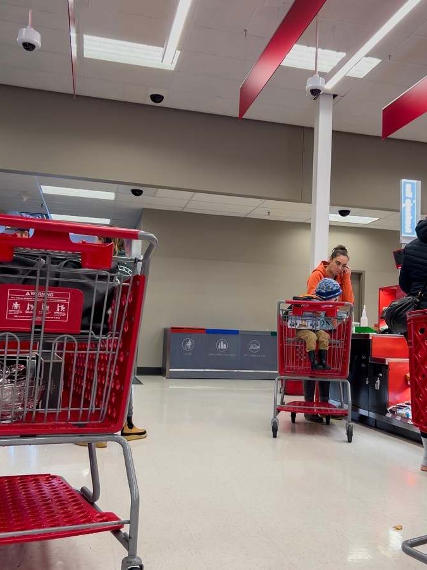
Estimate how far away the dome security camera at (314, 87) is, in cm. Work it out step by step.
Edges: (307, 92), (324, 78)
Physical size ≈ 21.6 cm
Apparent size = √((324 − 307)² + (92 − 78)²) = 22 px
Focal length ≈ 530 px
Distance = focal length × physical size / apparent size = 530 × 21.6 / 22 = 520.4 cm
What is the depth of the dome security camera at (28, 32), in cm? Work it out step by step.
Edges: (28, 12), (40, 47)
Physical size ≈ 33.6 cm
Apparent size = √((40 − 28)² + (47 − 12)²) = 37 px
Distance = focal length × physical size / apparent size = 530 × 33.6 / 37 = 481.3 cm
